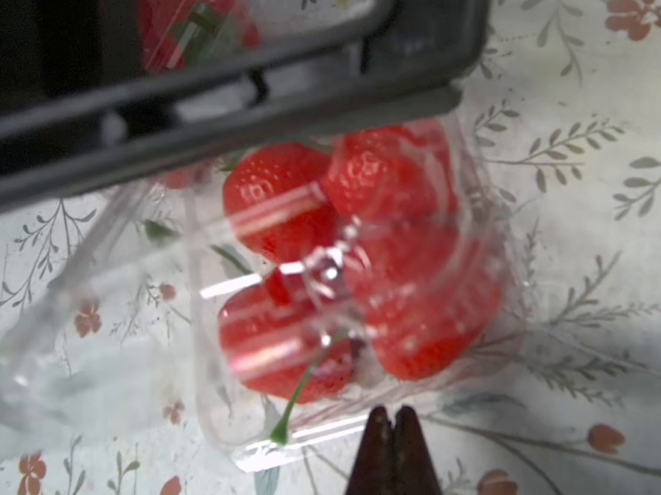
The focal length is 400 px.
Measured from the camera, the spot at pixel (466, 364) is 12.1 centimeters away.
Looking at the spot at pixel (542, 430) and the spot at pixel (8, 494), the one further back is the spot at pixel (8, 494).
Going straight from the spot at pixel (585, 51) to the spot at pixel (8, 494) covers 28.6 centimeters.
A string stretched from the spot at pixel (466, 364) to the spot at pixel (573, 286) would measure 3.8 centimeters.
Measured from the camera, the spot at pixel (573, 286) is 10.9 centimeters away.
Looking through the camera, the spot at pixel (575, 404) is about 10.5 centimeters away.
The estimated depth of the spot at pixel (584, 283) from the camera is 10.8 centimeters.
